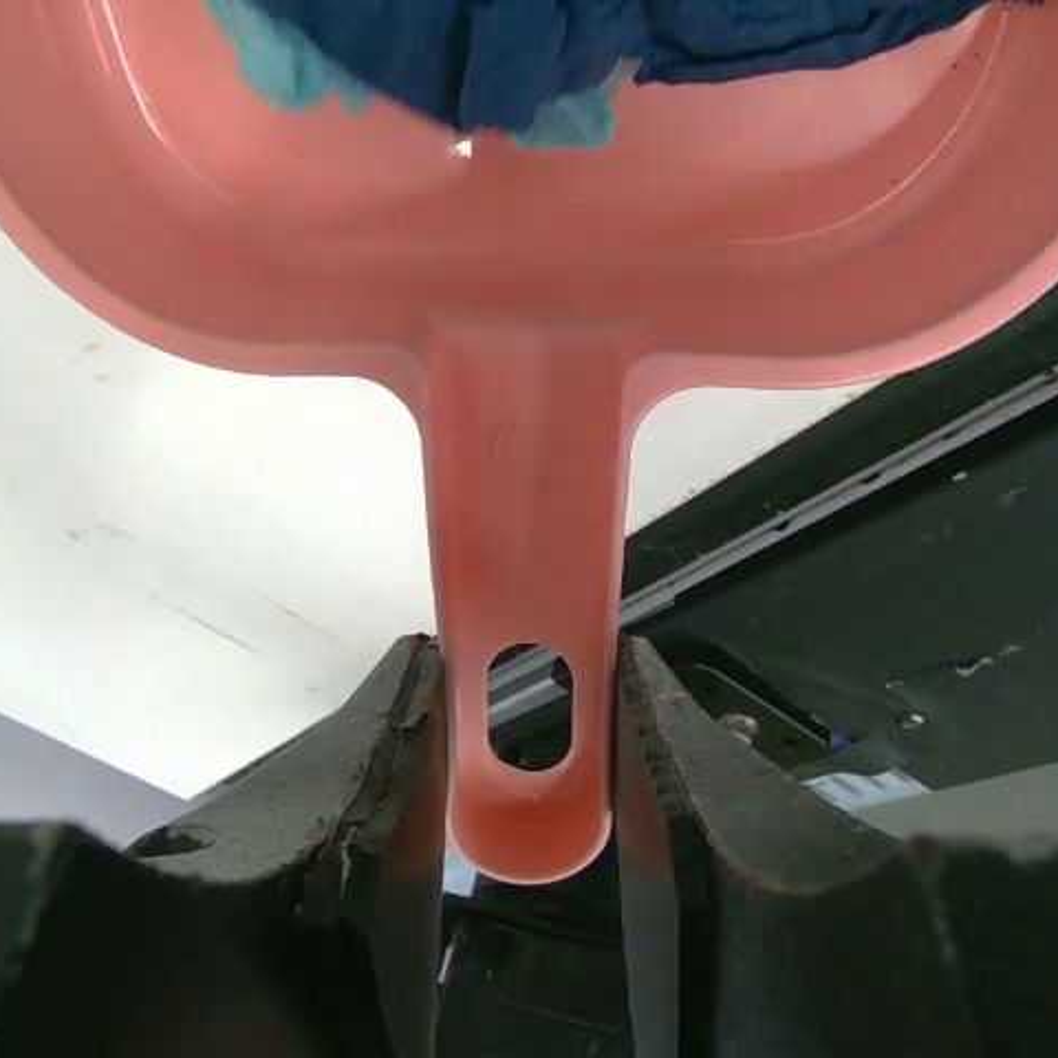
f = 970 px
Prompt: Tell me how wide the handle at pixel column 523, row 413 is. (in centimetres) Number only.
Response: 2.4

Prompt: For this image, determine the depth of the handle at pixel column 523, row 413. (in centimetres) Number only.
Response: 11.7

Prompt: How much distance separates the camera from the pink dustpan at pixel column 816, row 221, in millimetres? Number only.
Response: 125

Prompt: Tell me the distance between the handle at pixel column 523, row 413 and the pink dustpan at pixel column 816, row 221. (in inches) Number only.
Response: 1.9

